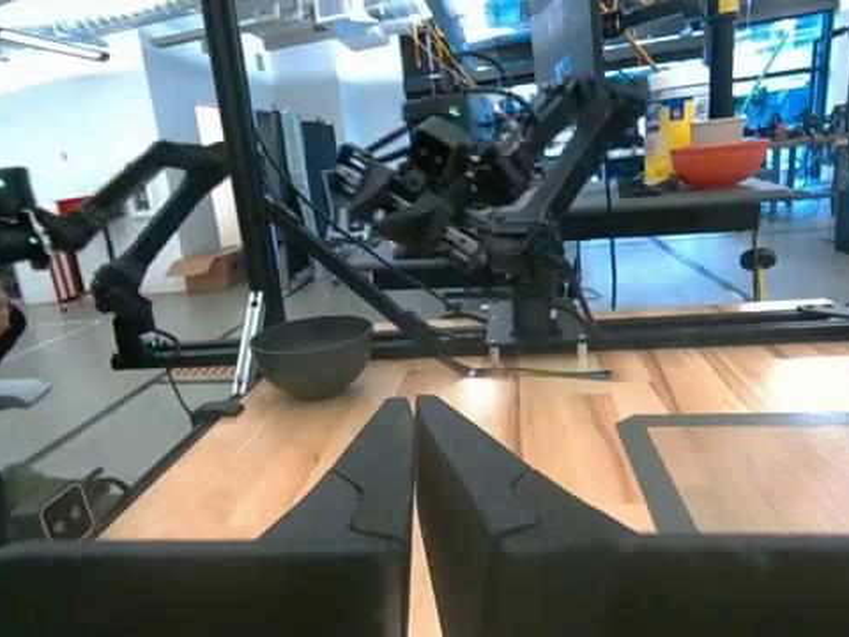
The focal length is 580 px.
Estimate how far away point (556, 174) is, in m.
0.728
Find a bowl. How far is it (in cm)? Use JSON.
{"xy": [312, 354], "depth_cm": 63.0}
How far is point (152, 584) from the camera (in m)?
0.035
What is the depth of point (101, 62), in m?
4.795
